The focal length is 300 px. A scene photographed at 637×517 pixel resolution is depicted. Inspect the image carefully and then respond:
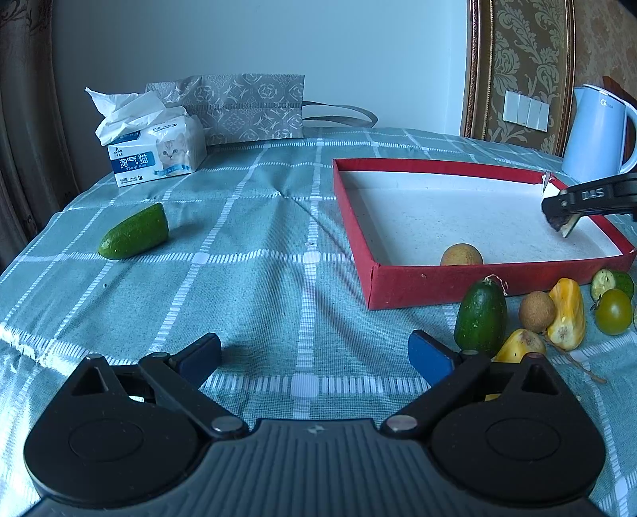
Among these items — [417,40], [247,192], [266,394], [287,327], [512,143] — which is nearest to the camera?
[266,394]

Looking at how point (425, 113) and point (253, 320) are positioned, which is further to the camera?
point (425, 113)

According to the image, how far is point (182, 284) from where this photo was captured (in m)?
0.202

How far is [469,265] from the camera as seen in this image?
0.523 ft

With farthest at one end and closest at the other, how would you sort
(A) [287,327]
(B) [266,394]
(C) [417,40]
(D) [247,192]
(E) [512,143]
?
(E) [512,143] → (C) [417,40] → (D) [247,192] → (A) [287,327] → (B) [266,394]

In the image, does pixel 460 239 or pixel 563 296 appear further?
pixel 460 239

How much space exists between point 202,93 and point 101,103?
182mm

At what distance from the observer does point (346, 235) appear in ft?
0.814

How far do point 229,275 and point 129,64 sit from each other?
2.828 feet

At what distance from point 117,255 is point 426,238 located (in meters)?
0.264

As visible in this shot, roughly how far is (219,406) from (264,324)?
0.104 metres

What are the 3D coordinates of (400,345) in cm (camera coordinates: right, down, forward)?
(4.7, 4.5, 15.8)

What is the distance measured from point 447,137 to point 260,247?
55.0cm

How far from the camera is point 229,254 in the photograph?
22.9cm

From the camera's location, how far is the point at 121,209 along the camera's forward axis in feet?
0.988

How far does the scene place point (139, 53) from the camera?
58.1 centimetres

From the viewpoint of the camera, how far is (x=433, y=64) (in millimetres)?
604

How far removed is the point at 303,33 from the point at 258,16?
0.426 ft

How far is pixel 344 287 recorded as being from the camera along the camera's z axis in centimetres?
19.7

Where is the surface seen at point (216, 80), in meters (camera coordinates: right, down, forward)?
(-0.171, -0.318, 0.424)

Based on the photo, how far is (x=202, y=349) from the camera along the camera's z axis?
0.116m

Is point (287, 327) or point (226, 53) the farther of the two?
point (226, 53)

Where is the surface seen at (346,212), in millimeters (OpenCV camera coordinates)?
(24, -39, 220)
